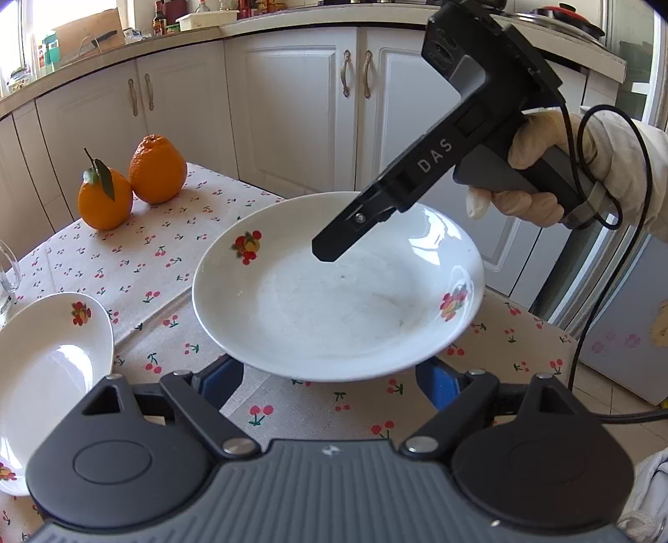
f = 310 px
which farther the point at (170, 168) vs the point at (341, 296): the point at (170, 168)
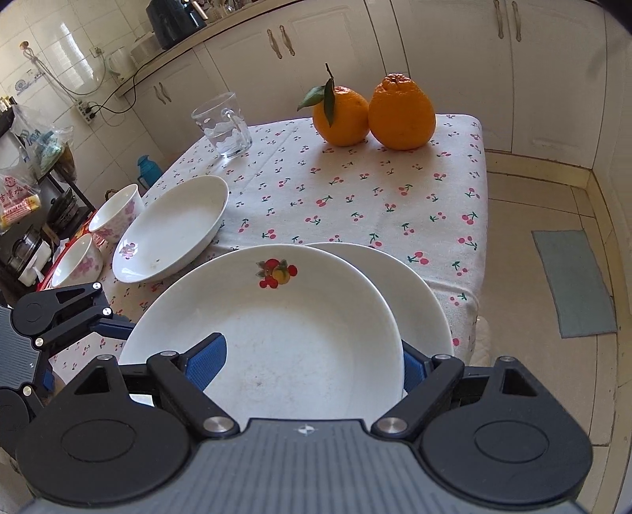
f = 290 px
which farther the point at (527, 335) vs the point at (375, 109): the point at (527, 335)
